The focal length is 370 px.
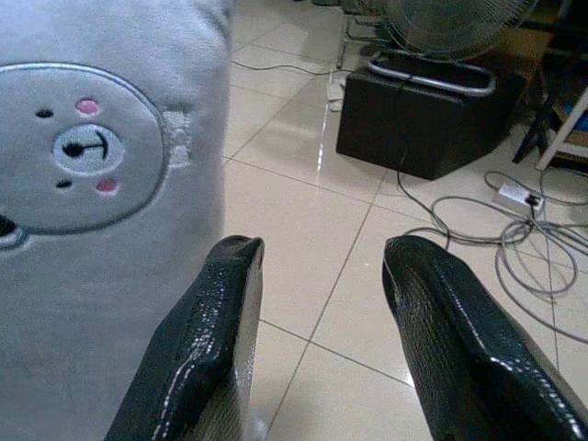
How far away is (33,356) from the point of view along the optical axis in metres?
0.20

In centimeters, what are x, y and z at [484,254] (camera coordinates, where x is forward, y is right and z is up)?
(104.0, 53.4, -9.8)

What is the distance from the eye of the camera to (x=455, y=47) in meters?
1.06

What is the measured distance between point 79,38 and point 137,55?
0.83 inches

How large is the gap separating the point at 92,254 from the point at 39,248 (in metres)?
0.02

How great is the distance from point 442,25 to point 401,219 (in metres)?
0.56

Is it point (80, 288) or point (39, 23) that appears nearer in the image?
point (39, 23)

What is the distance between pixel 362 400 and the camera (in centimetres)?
77.2

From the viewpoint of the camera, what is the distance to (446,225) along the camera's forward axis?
1.12 meters

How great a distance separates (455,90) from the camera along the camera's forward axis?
3.532ft

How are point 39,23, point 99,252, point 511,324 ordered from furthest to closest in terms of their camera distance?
point 99,252
point 39,23
point 511,324

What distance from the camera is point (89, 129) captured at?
0.507 ft

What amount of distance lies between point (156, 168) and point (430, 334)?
143mm

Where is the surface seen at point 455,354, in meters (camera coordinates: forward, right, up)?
(0.062, 0.027, -0.023)

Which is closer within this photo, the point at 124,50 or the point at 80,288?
the point at 124,50

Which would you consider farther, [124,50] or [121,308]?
[121,308]

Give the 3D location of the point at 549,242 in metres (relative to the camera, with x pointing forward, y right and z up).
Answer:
(1.081, 0.744, -0.067)

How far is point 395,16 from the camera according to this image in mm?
1116

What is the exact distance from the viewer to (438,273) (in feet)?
0.24

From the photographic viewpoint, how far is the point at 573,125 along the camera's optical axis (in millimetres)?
1209

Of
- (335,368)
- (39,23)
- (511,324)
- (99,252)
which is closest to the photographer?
(511,324)

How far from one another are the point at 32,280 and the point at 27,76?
0.300 feet

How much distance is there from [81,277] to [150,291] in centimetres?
3.4
